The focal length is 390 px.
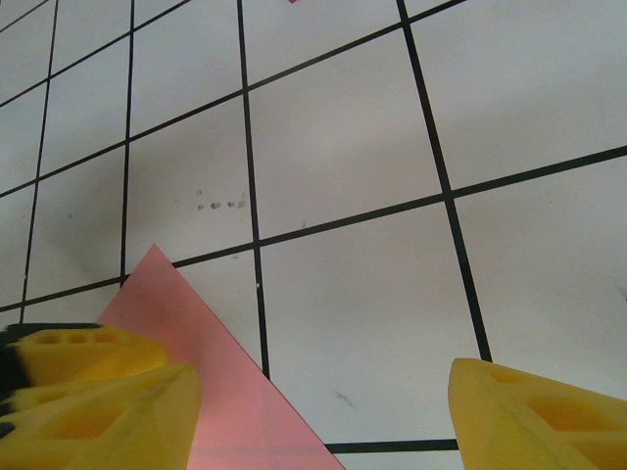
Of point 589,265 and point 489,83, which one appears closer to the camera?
point 589,265

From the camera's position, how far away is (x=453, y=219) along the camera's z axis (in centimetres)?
16.9

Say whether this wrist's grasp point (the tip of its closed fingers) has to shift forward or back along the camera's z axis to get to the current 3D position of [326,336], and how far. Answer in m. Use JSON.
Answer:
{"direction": "forward", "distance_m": 0.087}

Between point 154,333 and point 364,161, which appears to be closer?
point 364,161

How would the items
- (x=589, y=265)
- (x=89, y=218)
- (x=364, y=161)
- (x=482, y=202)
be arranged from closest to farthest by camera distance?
(x=589, y=265) < (x=482, y=202) < (x=364, y=161) < (x=89, y=218)

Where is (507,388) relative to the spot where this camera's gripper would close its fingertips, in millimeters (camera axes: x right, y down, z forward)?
(35, -6, -20)

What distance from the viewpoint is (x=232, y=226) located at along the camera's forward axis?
8.56 inches

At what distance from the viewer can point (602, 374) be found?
135 mm

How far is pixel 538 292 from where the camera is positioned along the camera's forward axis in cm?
14.9

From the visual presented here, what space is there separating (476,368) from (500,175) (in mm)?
110

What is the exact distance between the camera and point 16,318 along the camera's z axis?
0.279 meters

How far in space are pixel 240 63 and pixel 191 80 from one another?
40 mm

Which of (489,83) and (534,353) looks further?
(489,83)

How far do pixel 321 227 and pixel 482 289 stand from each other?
0.079 m

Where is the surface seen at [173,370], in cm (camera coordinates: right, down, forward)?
(-3.0, 2.9, 8.4)

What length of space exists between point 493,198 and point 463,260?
0.097ft

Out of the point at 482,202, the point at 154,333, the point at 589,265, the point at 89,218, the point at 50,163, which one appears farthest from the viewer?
the point at 50,163

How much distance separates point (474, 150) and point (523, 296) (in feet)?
0.218

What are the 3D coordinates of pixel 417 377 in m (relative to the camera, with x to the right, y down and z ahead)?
(0.043, 0.057, 0.160)

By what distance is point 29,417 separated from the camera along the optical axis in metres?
0.068

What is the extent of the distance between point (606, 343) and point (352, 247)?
0.104 meters

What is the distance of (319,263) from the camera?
0.190 metres

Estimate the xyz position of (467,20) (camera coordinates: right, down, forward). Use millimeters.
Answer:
(76, -108, 188)

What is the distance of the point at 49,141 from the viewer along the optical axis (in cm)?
31.6

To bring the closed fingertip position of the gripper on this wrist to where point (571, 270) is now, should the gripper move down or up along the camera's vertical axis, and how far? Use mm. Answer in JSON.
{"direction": "up", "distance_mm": 22}

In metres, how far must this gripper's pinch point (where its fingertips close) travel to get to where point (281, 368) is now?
0.098

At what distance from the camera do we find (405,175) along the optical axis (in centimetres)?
18.3
